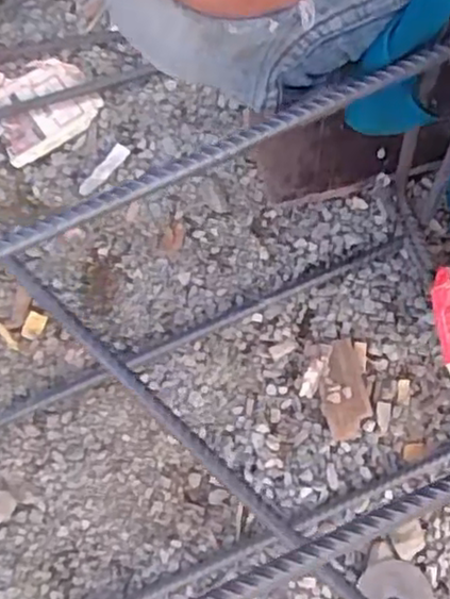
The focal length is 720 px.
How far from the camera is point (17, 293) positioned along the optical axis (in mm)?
618

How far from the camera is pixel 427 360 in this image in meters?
0.592

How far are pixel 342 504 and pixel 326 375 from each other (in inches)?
4.00

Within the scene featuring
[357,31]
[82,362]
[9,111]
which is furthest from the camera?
[9,111]

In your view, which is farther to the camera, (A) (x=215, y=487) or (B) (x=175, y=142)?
(B) (x=175, y=142)

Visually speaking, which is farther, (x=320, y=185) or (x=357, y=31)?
(x=320, y=185)

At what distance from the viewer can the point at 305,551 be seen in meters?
0.300

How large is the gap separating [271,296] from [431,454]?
18.3 centimetres

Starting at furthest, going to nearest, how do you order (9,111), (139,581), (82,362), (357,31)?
(9,111), (82,362), (139,581), (357,31)

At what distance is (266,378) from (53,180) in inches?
10.29

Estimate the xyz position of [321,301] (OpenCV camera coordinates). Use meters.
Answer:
(0.082, 0.002, 0.611)

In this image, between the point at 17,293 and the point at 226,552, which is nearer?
the point at 226,552

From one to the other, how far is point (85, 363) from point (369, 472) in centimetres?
24.7

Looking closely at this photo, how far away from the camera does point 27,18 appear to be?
27.54 inches

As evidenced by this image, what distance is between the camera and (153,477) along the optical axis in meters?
0.579

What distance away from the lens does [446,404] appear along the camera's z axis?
58.2cm

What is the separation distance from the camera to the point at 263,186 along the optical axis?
0.637 metres

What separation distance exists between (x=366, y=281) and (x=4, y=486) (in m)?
0.335

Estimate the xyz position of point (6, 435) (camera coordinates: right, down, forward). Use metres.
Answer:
(-0.174, 0.109, 0.589)

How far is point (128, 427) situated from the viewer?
58.8cm

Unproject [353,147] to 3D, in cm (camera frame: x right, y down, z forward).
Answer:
(11.1, -13.0, 61.4)

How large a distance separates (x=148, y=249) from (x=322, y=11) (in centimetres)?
32.8

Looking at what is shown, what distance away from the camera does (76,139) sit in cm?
66.6
